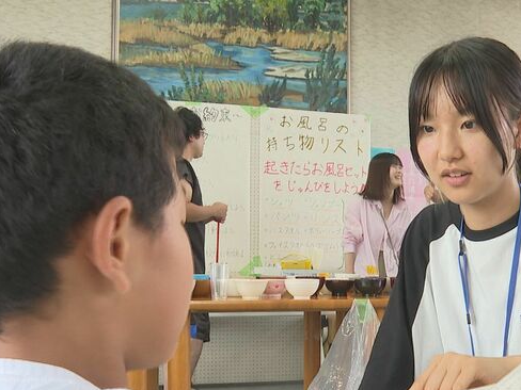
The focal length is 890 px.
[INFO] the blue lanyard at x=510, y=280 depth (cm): 146.9
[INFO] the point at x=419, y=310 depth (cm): 155.2
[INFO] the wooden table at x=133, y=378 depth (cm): 244.6
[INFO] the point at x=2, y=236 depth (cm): 84.6
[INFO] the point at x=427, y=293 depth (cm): 155.6
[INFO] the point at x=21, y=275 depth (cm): 85.5
